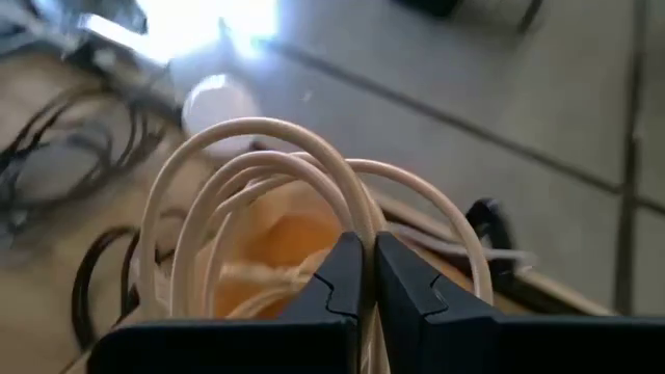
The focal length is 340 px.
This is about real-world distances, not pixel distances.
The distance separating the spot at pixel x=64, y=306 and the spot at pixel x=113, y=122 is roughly 9.3 inches.
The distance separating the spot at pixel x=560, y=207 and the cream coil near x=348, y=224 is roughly 70.9 inches.
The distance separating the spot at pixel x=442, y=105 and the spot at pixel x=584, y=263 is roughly 41.6 inches.
